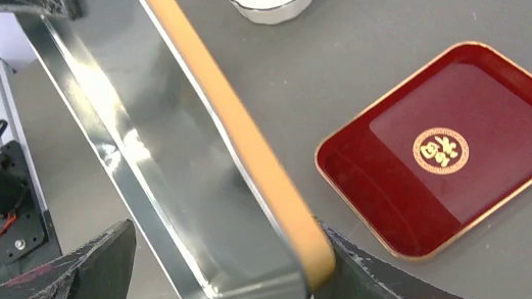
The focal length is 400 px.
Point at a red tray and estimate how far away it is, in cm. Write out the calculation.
Pixel: (453, 142)
Opposite edges: (402, 83), (494, 209)
Apparent size = sqrt((494 - 402)^2 + (209 - 83)^2) = 156 px
Physical size ≈ 17.0 cm
Depth = focal length * physical size / apparent size = 400 * 17.0 / 156 = 43.6 cm
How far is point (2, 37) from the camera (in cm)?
71.9
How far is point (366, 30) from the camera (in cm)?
53.1
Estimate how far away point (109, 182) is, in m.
0.556
